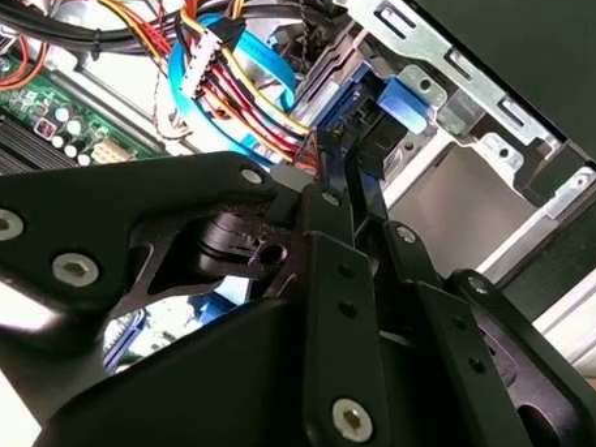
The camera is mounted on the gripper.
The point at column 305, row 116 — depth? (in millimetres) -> ~178mm
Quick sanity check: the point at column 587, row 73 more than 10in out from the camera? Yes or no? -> no
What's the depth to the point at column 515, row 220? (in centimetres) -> ~18.1cm
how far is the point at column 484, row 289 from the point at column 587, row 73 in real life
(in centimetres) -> ~7.5cm
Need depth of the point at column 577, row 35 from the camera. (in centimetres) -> ~14.0cm
